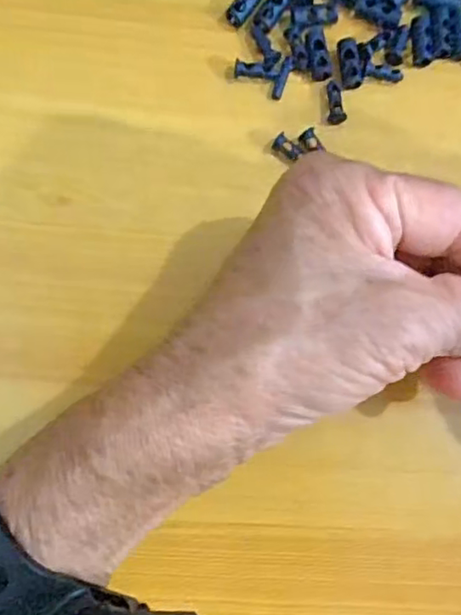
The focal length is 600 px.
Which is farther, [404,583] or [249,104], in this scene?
[249,104]

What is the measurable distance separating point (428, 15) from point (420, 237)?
11.9 centimetres

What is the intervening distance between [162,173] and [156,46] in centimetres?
5.3

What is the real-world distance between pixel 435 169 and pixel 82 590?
0.646ft

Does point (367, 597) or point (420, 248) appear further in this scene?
point (367, 597)

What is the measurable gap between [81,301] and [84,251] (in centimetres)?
1.9

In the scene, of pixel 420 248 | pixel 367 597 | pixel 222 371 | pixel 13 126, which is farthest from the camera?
pixel 13 126

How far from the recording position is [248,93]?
0.241 meters

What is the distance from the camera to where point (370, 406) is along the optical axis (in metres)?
0.219

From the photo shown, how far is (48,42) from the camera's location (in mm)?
240

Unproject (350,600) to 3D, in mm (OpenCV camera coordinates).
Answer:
(44, 106, 208)

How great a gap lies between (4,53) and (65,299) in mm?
98

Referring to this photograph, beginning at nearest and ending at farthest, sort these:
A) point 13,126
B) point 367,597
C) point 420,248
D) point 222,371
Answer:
1. point 222,371
2. point 420,248
3. point 367,597
4. point 13,126

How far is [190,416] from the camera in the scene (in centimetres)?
15.3

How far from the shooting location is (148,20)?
24.5 cm

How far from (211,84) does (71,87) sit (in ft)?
0.176

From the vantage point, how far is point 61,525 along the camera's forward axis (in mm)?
155

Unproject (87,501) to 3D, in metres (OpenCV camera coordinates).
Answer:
(-0.037, 0.051, 0.155)

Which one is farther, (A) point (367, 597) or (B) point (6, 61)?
(B) point (6, 61)

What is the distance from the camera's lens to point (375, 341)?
15.2 cm

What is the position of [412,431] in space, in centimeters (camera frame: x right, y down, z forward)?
(6.8, 4.7, 21.8)

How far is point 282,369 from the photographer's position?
0.151 m

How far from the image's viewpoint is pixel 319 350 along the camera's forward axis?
15.1 centimetres
